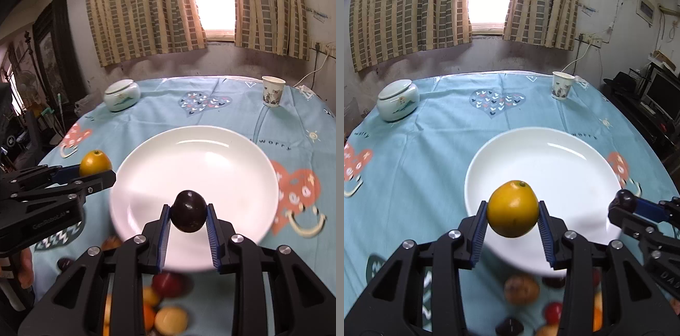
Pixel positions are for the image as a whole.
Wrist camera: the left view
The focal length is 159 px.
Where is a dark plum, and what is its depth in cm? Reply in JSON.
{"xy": [188, 212], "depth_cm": 10.9}
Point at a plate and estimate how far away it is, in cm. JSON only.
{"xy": [191, 165], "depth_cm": 28.2}
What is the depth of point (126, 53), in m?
0.899
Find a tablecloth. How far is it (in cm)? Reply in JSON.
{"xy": [320, 123], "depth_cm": 31.1}
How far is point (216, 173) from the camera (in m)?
0.265
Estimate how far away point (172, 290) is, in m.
0.137
